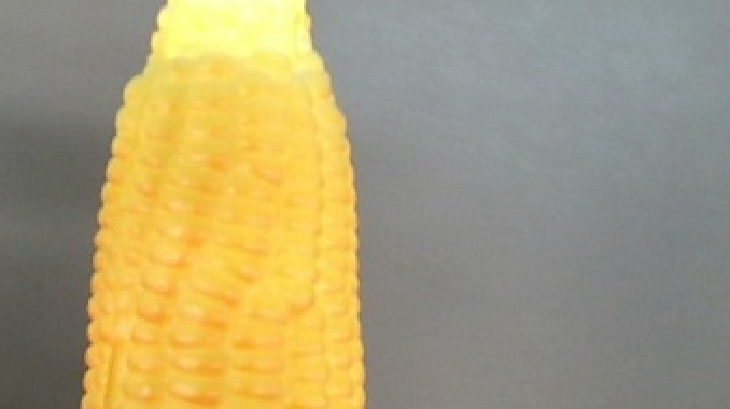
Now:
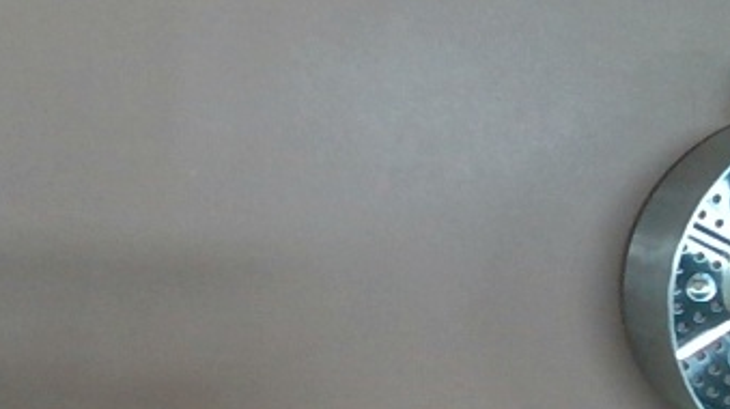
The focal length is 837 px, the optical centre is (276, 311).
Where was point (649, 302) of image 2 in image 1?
out of view
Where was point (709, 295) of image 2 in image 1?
out of view
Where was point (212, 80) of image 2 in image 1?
out of view
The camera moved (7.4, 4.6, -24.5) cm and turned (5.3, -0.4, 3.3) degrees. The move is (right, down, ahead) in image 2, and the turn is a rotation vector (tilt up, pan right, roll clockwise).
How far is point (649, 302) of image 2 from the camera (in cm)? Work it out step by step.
Match in image 1: out of view, so can't triangulate
Depth by eye ~ 53.4 cm
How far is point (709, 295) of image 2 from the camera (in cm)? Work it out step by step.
Match in image 1: out of view, so can't triangulate
Depth by eye ~ 57.8 cm
